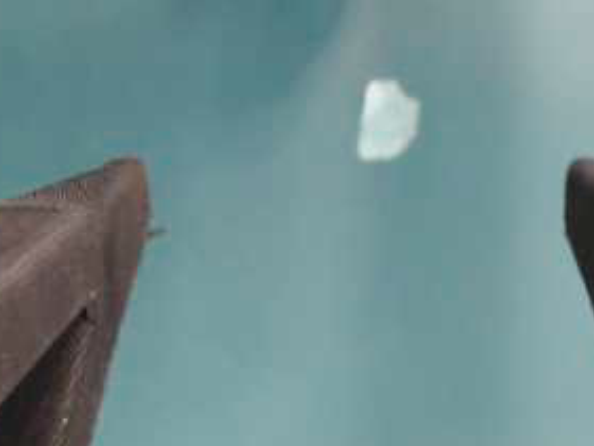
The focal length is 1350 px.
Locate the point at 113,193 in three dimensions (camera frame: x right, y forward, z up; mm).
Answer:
(-20, 146, 3)

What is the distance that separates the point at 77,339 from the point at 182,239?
13.9cm

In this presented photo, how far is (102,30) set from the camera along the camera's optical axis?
29.3 cm

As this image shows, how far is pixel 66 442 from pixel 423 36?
17.7cm

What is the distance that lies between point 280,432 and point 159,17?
93 mm

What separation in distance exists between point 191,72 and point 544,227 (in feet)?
0.27

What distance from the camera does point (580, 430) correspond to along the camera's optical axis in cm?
27.1

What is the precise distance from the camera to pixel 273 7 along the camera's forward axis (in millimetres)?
295

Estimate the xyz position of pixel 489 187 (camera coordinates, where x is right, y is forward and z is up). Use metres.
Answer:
(0.041, 0.285, 0.008)

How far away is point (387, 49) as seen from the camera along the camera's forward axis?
29.3 cm

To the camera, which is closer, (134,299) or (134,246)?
(134,246)

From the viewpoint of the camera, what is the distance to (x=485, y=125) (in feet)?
0.95

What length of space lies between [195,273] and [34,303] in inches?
6.23

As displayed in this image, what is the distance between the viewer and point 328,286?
0.914ft

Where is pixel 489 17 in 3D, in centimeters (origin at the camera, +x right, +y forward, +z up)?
(4.3, 29.5, 4.6)

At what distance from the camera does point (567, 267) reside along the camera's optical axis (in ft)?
0.92

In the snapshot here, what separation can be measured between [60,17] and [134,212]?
14.7cm

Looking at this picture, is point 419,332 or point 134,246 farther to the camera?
point 419,332

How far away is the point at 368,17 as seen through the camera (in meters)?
0.29

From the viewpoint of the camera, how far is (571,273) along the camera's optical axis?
0.28 metres
